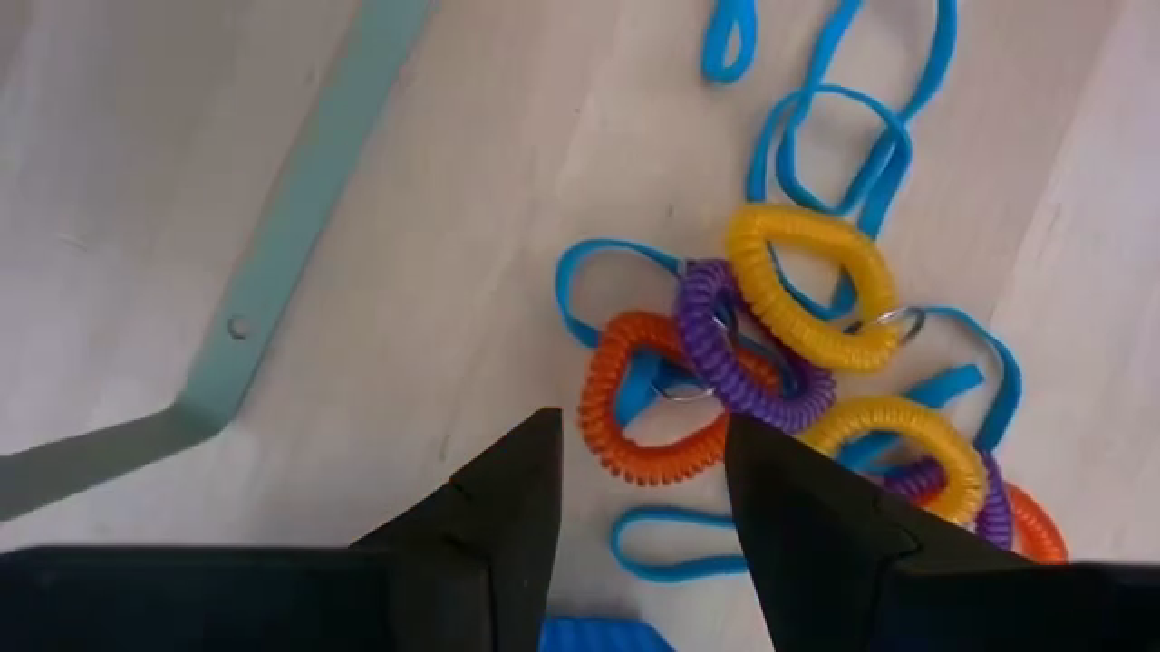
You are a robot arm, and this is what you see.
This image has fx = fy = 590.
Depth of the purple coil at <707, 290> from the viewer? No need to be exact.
Maybe 16 centimetres.
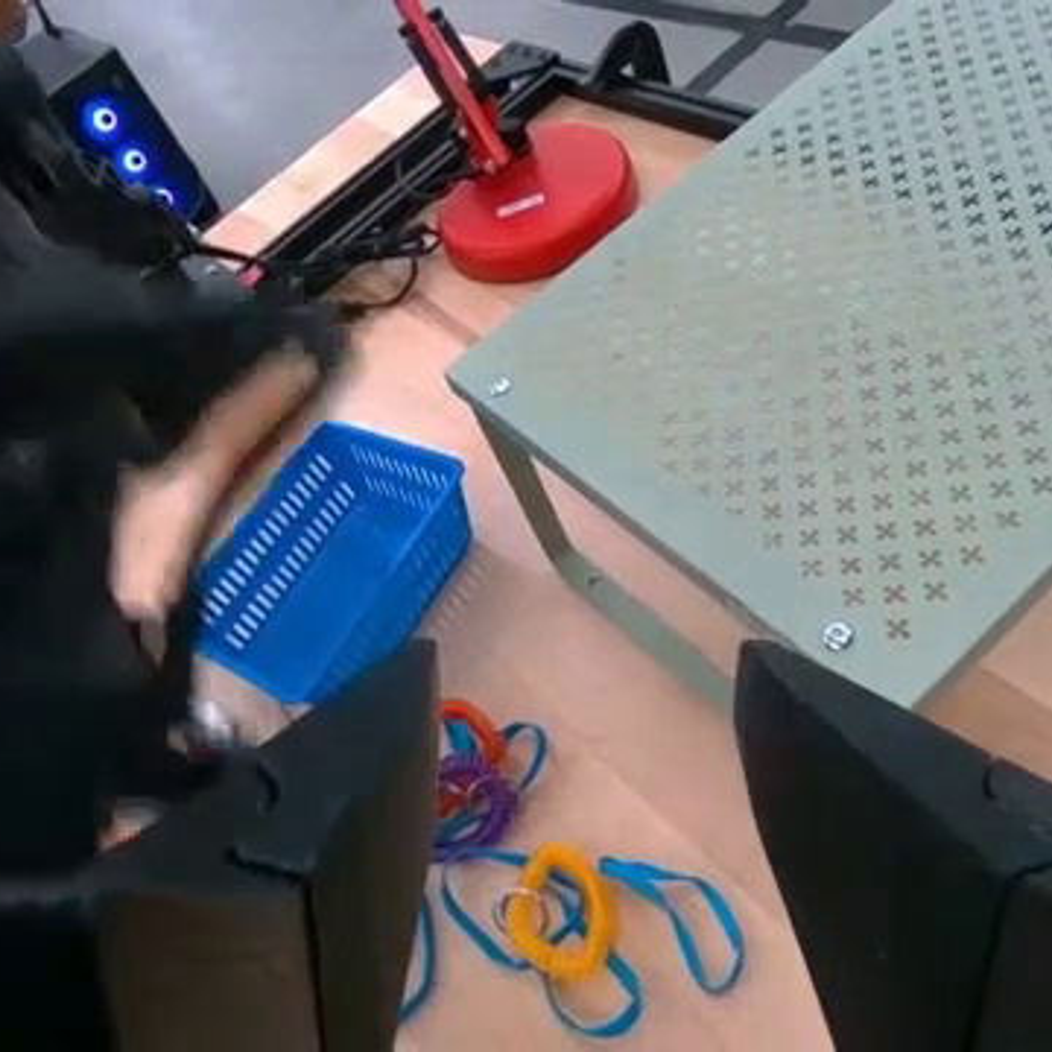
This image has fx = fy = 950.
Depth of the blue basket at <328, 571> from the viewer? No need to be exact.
Maybe 56 centimetres.
